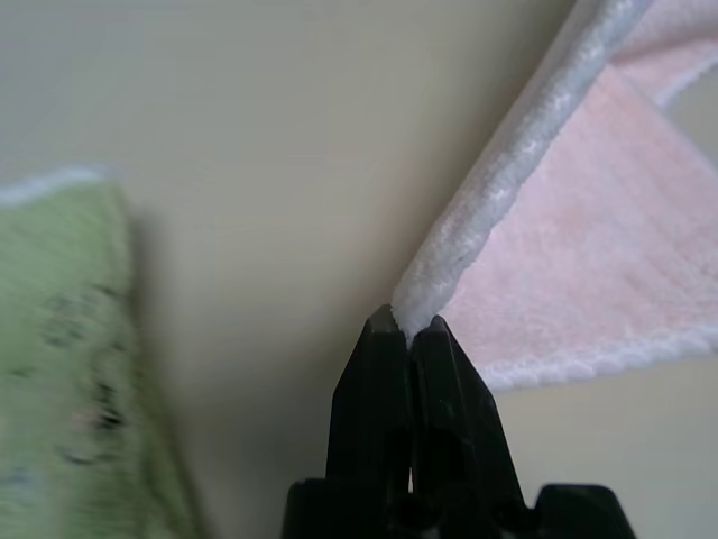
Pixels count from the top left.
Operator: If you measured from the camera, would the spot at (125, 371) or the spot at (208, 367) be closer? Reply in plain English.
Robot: Looking at the spot at (125, 371) and the spot at (208, 367), the camera sits closer to the spot at (125, 371).
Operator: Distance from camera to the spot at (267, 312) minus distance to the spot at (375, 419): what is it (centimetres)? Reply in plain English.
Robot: With the spot at (375, 419) set to zero depth, the spot at (267, 312) sits at 10.8 centimetres.
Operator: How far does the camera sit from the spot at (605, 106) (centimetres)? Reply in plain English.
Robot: The spot at (605, 106) has a depth from the camera of 21.2 centimetres.
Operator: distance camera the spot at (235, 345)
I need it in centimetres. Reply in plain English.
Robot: The spot at (235, 345) has a depth from the camera of 17.9 centimetres.
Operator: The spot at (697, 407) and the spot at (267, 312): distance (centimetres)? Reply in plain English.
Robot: From the spot at (697, 407) to the spot at (267, 312) it is 17.4 centimetres.
